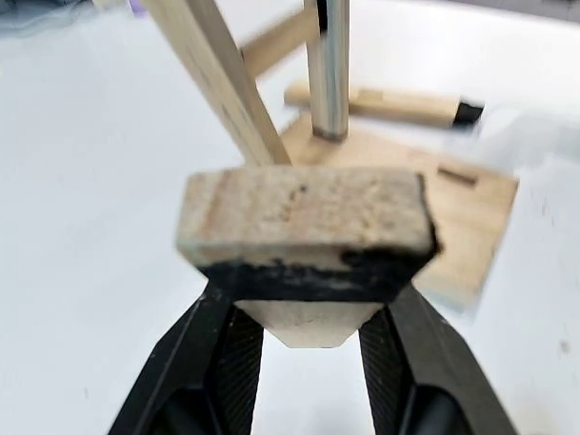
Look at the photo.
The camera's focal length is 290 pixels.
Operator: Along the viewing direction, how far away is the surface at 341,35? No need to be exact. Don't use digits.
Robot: ten inches
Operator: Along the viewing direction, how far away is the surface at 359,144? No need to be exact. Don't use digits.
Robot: twelve inches
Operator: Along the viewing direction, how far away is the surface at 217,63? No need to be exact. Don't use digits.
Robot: seven inches
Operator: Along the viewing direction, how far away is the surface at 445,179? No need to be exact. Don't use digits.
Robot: ten inches
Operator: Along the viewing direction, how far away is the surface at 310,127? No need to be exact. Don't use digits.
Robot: thirteen inches
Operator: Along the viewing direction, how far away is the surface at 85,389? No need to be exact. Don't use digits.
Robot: eight inches
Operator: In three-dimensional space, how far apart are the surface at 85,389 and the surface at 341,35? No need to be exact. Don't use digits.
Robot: thirteen inches
